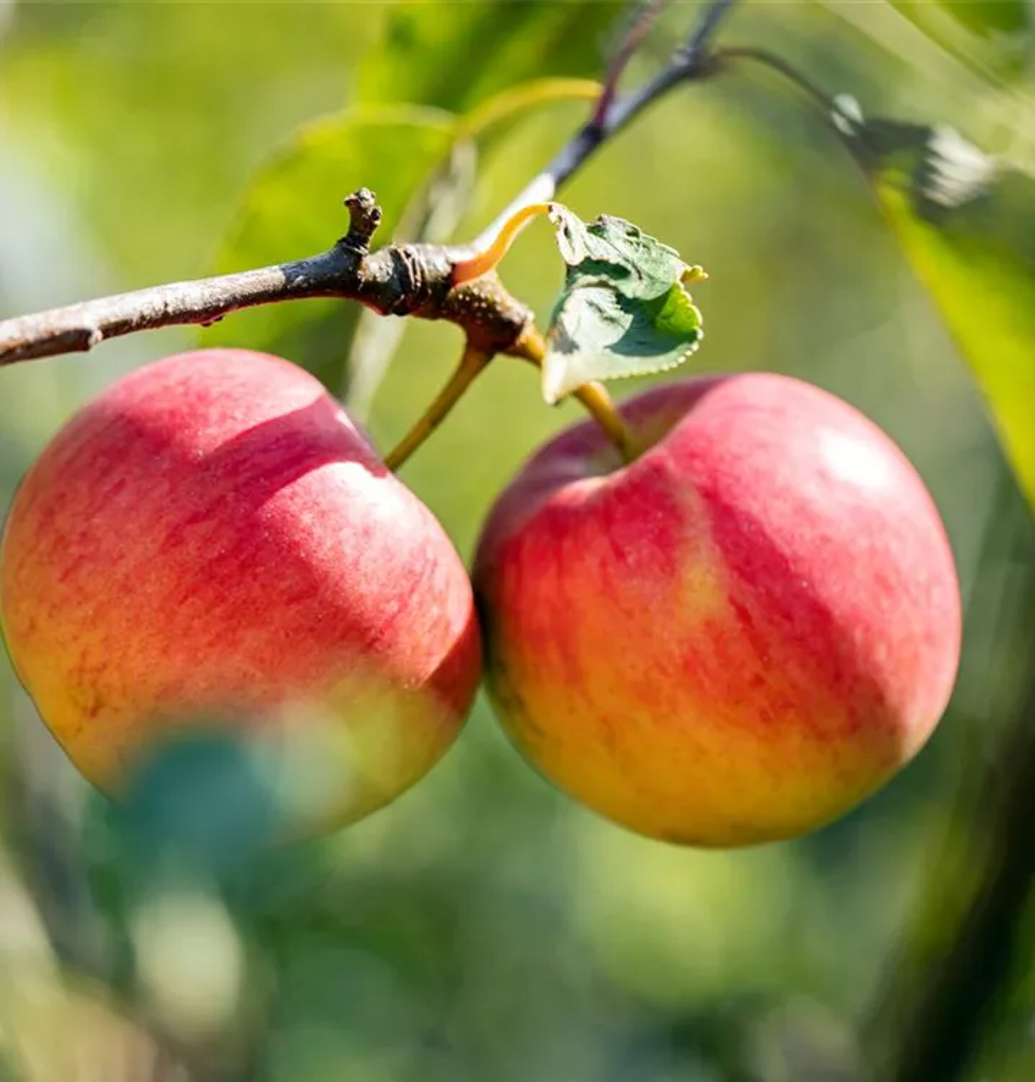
Query: Could a parallel gripper set to 100 mm close around the apple at (721,612)?
Result: yes
Query: Please estimate how far the apple stem at (584,397) lies from the apple at (721,612). Give it in millimeters.
Result: 46
